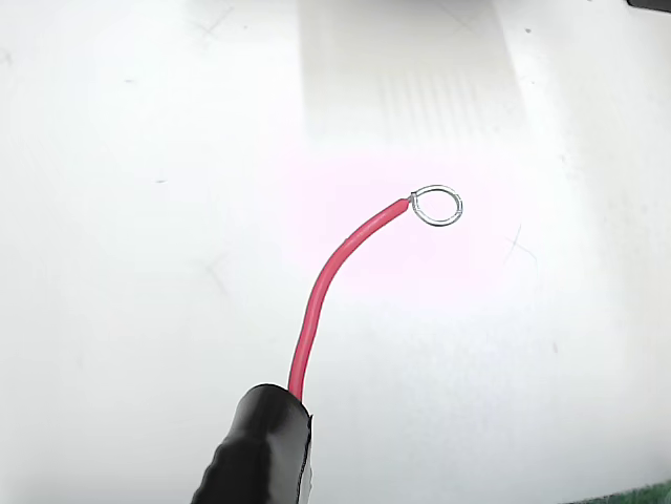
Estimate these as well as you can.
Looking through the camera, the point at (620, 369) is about 23.3 centimetres away.
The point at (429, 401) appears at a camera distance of 23.1 centimetres.
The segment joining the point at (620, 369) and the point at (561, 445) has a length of 3.5 centimetres.
